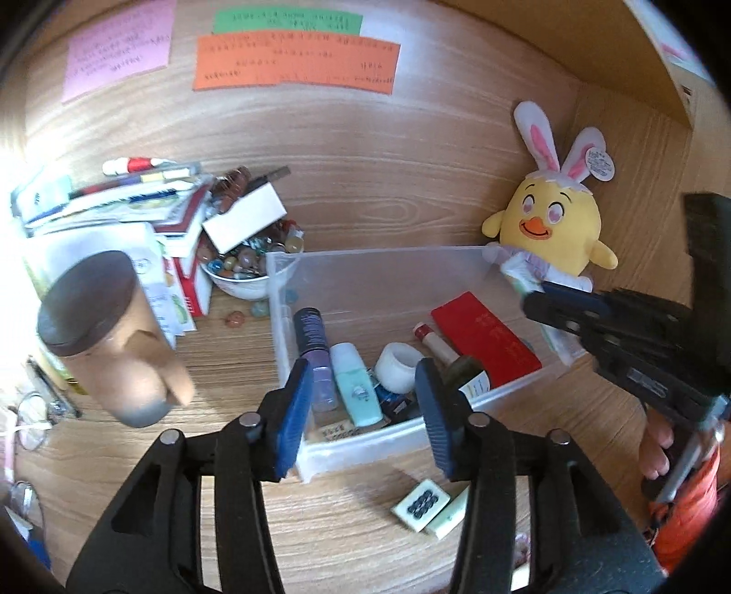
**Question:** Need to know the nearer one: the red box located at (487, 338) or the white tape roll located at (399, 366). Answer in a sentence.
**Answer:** Looking at the red box located at (487, 338) and the white tape roll located at (399, 366), the camera sits closer to the white tape roll.

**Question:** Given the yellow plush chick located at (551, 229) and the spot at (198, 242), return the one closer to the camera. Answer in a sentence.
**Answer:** For the yellow plush chick located at (551, 229) versus the spot at (198, 242), closer to the camera is the spot at (198, 242).

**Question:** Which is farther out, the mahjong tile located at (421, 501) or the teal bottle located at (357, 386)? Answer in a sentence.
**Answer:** Between the mahjong tile located at (421, 501) and the teal bottle located at (357, 386), the one lying at greater depth is the teal bottle.

